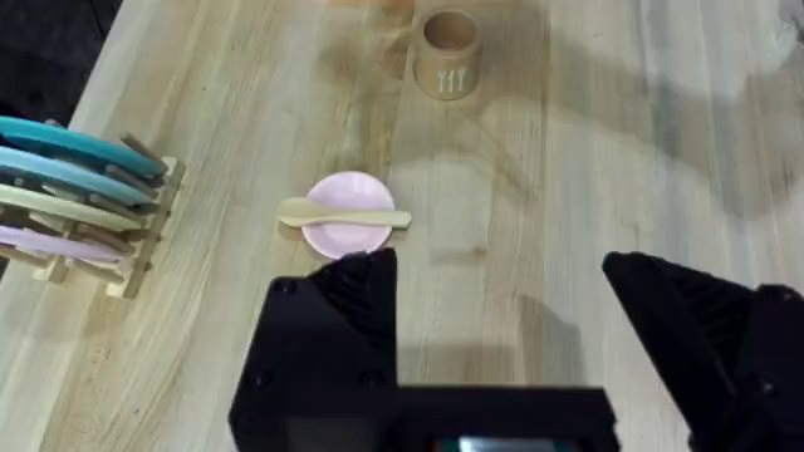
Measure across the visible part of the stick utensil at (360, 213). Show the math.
Actual size ≈ 10.9 cm
Opposite edges: (278, 212), (410, 214)
Size in pixels = √((410 − 278)² + (214 − 212)²) = 132 px
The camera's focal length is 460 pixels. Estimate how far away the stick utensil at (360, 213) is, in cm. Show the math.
Depth = focal length × actual size ÷ size in pixels = 460 × 10.9 ÷ 132 = 38.0 cm
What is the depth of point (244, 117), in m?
0.436
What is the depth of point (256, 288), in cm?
37.6
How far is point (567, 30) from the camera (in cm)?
45.3
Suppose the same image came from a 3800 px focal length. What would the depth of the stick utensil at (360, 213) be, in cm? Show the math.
Depth = focal length × actual size ÷ size in pixels = 3800 × 10.9 ÷ 132 = 313.8 cm
